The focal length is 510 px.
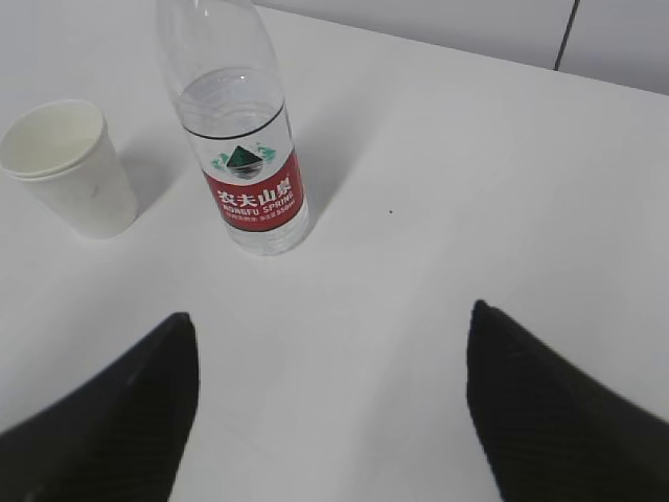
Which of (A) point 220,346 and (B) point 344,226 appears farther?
(B) point 344,226

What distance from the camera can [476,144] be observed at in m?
0.444

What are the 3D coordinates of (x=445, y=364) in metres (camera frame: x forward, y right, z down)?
(0.327, 0.069, 0.084)

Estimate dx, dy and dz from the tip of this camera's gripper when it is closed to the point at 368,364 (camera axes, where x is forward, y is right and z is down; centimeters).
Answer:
(21.1, 2.1, 6.0)

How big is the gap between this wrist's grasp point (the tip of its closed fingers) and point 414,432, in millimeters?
211

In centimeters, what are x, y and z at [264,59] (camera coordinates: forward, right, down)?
(28.1, -3.9, -9.4)

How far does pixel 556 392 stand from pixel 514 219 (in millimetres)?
329

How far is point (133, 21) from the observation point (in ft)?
2.013

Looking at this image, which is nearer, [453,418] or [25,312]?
[453,418]

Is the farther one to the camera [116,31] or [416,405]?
[116,31]

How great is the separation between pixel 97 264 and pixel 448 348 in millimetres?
272

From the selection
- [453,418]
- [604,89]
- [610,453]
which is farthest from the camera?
[604,89]

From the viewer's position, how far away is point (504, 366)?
0.318ft

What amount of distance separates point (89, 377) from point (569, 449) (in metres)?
0.341

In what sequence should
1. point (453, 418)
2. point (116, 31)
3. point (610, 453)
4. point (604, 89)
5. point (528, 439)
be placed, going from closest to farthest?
point (610, 453), point (528, 439), point (453, 418), point (604, 89), point (116, 31)

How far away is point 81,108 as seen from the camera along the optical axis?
376 millimetres

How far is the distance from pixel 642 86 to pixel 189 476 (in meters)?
0.509

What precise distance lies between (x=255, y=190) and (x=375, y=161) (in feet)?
0.490

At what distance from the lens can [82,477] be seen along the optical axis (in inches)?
2.70

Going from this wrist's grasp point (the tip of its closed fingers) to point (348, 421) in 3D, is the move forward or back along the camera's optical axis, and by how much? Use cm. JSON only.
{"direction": "forward", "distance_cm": 19.0}

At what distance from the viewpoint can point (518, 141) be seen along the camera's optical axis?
0.442m

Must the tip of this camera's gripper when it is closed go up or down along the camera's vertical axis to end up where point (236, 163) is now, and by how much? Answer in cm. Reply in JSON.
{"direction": "up", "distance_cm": 6.6}

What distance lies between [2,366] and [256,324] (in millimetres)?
175

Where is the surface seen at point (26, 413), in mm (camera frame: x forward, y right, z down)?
(332, -199, 117)

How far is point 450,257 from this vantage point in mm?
377

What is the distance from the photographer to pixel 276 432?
0.311m

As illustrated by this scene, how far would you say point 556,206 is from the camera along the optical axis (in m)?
0.397
